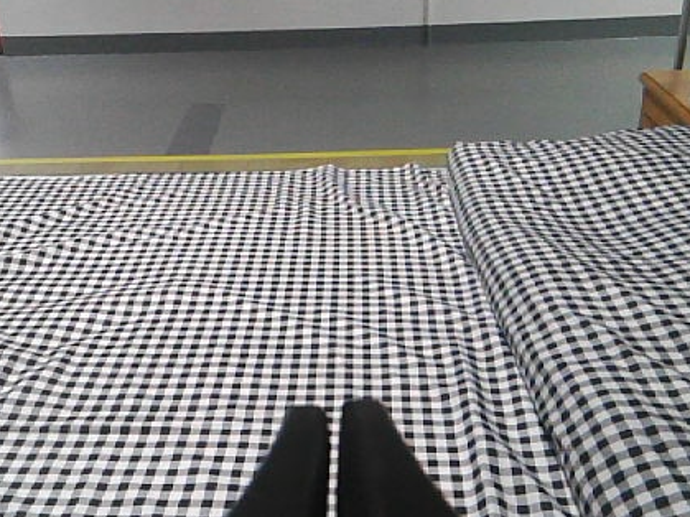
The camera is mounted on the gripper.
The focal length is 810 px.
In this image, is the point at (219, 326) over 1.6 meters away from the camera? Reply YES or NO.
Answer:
NO
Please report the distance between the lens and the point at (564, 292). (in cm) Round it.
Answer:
92 centimeters
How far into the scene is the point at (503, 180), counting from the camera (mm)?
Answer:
1262 millimeters
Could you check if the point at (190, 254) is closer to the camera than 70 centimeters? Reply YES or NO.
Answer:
NO
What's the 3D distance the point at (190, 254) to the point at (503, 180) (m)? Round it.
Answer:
0.49 meters
